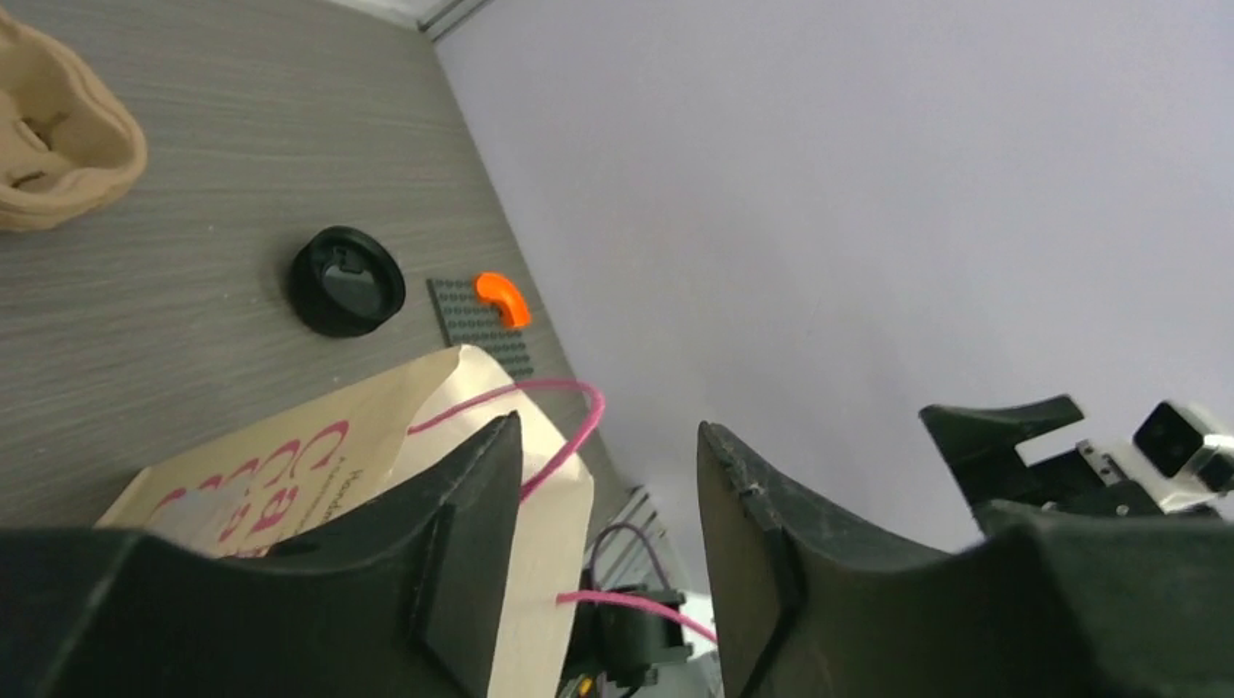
The real-world width of the black lid is close to 9.8 centimetres.
From the camera's viewpoint, the farther of the black lid and the cream paper bag is the black lid.
